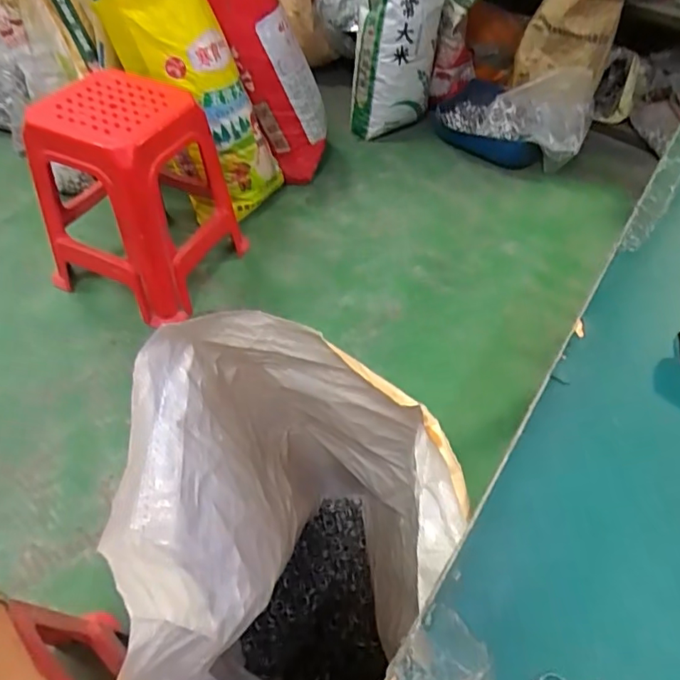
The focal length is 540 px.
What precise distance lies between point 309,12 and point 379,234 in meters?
1.042

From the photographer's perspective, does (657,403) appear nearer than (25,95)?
Yes

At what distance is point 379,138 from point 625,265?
169.1cm

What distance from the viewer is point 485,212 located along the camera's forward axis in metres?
1.785

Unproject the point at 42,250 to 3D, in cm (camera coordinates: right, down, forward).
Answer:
(-86.5, -26.3, 157.5)

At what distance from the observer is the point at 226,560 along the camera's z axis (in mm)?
487

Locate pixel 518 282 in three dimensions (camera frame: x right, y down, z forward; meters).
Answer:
(0.555, -0.180, 1.646)

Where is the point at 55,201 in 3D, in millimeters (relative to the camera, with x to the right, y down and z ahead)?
(-713, -348, 1354)

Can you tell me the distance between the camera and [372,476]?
0.741m

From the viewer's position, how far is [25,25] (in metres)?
1.760

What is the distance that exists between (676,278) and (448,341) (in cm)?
88.6

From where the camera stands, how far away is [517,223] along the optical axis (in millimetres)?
1770

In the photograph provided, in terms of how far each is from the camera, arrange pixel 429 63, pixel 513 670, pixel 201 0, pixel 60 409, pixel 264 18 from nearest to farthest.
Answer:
1. pixel 513 670
2. pixel 60 409
3. pixel 201 0
4. pixel 264 18
5. pixel 429 63

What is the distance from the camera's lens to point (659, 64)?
1953 mm

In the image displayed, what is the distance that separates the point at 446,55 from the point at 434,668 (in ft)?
7.007

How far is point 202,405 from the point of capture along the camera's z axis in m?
0.538

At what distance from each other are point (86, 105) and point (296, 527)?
1.099 meters

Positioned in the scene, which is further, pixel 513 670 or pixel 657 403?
pixel 657 403

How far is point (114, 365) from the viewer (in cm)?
136.2

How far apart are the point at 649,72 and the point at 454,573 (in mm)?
2289

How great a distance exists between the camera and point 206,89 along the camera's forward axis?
58.52 inches

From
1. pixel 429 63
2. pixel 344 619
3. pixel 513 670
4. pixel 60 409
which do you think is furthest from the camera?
pixel 429 63

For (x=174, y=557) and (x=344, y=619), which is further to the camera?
(x=344, y=619)
